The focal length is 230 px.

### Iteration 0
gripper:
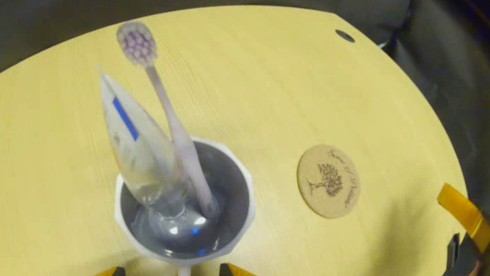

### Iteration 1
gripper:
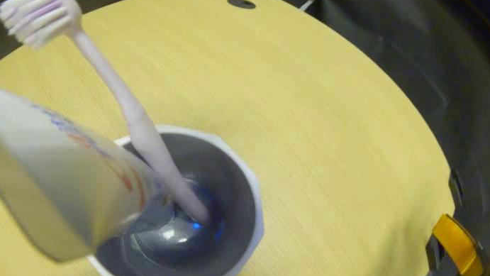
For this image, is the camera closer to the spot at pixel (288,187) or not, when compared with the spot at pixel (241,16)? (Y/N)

Y.

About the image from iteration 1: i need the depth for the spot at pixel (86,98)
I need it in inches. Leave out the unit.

9.5

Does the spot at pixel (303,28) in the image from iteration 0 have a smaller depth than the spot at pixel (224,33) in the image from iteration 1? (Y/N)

N.

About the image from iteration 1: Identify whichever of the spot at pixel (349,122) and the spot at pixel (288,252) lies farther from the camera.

spot at pixel (349,122)

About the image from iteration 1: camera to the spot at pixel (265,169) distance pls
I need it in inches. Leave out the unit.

10.0

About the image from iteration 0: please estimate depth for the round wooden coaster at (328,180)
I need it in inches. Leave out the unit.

11.2

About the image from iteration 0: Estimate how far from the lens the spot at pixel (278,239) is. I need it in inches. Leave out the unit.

9.1

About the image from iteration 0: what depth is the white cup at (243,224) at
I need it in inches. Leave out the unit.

5.4

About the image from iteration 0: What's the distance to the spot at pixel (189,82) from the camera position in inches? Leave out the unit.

12.4

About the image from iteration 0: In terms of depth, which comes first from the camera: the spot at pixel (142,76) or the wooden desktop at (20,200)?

wooden desktop at (20,200)

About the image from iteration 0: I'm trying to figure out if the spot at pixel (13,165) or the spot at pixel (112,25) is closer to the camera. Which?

spot at pixel (13,165)

